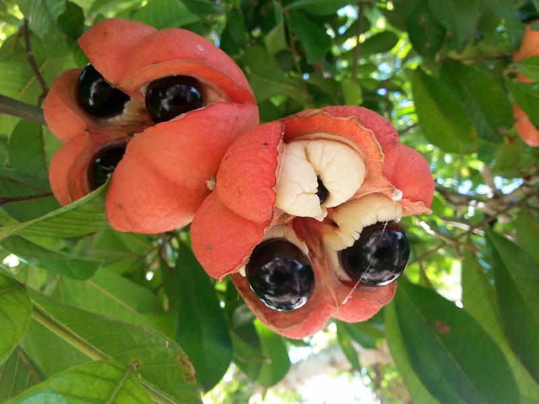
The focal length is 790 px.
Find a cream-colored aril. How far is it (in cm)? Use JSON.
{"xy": [315, 167], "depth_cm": 24.5}
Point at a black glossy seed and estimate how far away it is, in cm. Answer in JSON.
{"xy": [280, 275], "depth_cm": 25.2}
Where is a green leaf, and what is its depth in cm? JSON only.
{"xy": [201, 321], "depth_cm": 36.5}
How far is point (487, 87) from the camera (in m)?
0.394
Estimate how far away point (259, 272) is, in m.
0.254
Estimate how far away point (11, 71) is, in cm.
35.7
